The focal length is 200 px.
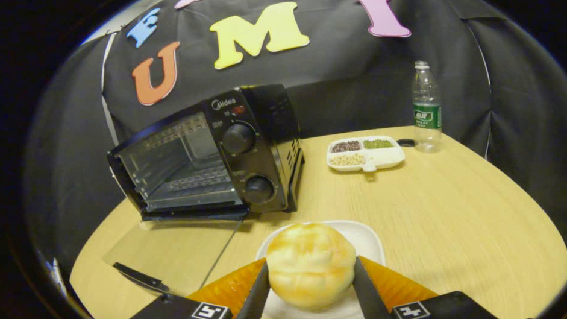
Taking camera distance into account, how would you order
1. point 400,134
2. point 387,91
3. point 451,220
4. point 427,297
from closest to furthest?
point 427,297, point 451,220, point 400,134, point 387,91

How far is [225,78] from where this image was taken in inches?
24.33

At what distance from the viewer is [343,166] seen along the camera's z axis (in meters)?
0.338

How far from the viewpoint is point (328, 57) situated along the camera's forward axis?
1.744 feet

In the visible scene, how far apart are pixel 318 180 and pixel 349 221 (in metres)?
0.140

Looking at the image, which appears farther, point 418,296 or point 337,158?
point 337,158

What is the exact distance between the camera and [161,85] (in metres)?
0.648

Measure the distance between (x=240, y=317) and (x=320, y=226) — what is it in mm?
96

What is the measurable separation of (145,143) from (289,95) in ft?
1.499

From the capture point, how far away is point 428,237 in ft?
0.502

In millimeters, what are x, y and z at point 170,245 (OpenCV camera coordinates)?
(-211, 161, 269)

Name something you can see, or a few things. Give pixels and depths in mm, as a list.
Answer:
- wooden table [434, 205]: 193 mm

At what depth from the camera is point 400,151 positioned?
0.329 metres

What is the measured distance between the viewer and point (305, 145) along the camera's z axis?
0.538 meters

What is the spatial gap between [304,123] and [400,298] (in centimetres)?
60.9

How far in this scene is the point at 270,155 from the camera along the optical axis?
0.746ft

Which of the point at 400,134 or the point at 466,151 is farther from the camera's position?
the point at 400,134

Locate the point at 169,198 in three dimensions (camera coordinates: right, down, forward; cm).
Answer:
(-22.7, 7.7, 32.4)
